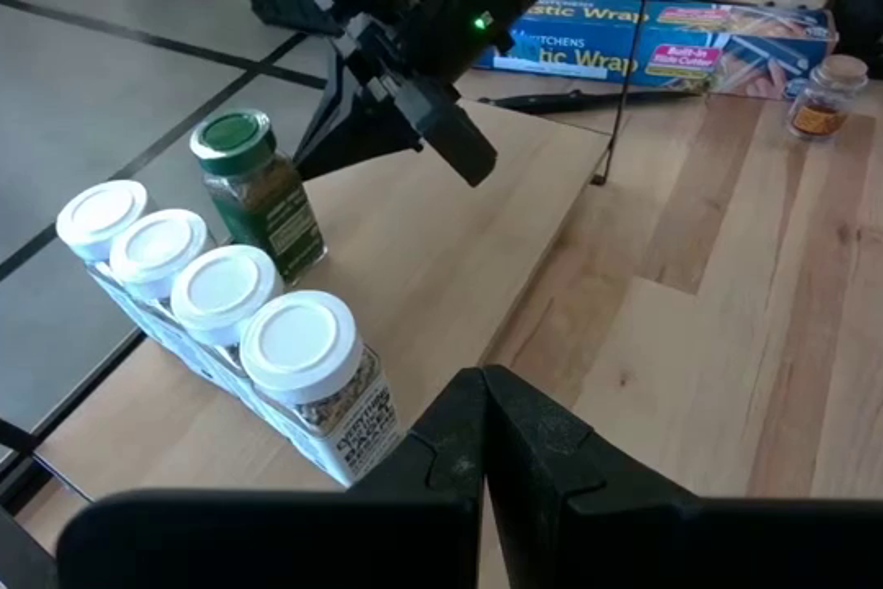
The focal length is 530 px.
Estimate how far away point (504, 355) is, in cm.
35.9
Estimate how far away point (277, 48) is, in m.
2.305
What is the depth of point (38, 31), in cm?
265.0
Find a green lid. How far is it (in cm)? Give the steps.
Position in the image: (233, 138)
Opposite edges: (196, 155), (271, 130)
Size in the image = √((271 - 196)² + (155 - 130)²) = 79 px
Real size ≈ 4.1 cm
Distance from the camera = focal length · real size / size in the image = 530 · 4.1 / 79 = 27.5 cm
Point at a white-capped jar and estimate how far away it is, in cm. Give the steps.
Position in the image: (313, 367)
Opposite edges: (285, 409), (372, 351)
Size in the image = √((372 - 285)² + (409 - 351)²) = 105 px
Real size ≈ 4.0 cm
Distance from the camera = focal length · real size / size in the image = 530 · 4.0 / 105 = 20.2 cm
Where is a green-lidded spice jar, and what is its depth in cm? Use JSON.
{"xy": [254, 185], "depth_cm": 29.4}
